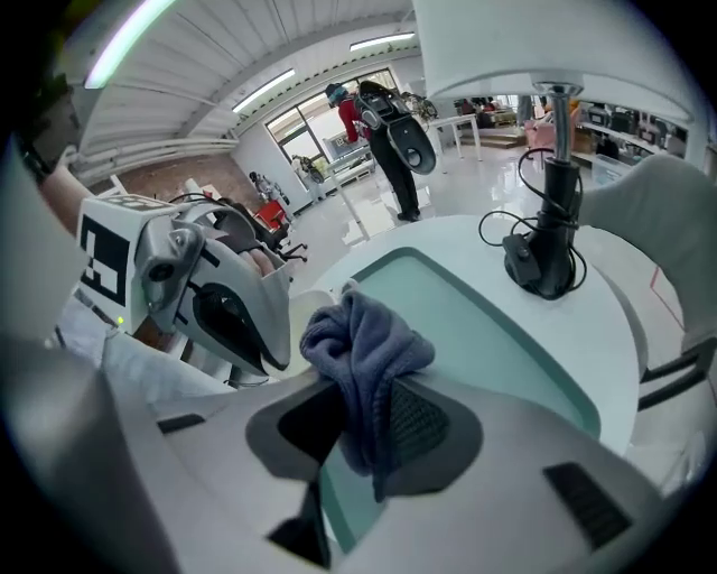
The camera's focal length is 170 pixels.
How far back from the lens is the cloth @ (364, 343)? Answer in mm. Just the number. 97
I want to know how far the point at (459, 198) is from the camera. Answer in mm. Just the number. 1515
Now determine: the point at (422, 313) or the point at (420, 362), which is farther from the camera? point at (422, 313)
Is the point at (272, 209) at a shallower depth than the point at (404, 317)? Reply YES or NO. NO.
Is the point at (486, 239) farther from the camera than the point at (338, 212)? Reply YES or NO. NO.
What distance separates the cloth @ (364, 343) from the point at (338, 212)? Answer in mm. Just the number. 2973
